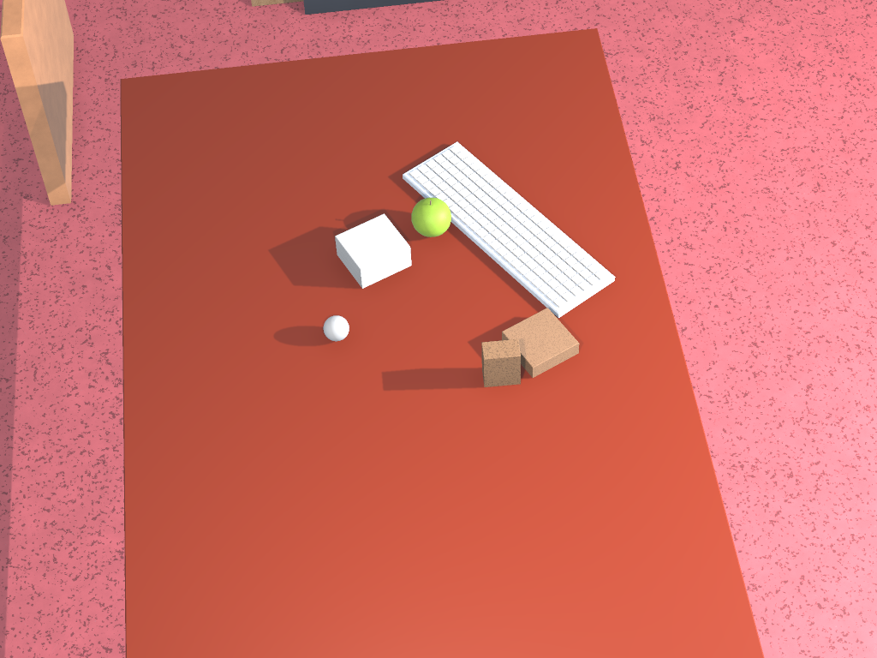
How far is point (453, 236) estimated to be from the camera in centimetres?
311.7

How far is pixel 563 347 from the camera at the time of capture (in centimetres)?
291.5

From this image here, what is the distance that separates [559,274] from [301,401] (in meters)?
0.51

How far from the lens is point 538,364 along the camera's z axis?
2.89 meters

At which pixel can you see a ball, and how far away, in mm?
(336, 328), 2943 mm

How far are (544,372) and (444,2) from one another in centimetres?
214.9

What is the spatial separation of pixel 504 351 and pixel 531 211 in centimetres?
37.4

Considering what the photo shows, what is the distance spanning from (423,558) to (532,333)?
455 millimetres

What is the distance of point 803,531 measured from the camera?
372.6cm

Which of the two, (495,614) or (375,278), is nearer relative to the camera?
(495,614)

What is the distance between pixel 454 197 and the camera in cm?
315.3

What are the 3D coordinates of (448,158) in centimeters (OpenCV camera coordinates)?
(1.8, -31.4, 321.8)

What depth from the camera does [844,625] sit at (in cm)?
358.3

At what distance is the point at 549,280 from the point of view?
9.931ft

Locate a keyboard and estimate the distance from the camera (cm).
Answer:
(510, 230), 310.3 cm

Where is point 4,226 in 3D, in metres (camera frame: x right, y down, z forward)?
(-1.083, -0.256, 4.354)

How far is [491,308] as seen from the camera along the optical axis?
3.01m

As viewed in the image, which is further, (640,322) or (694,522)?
(640,322)

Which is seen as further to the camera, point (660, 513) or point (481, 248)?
point (481, 248)
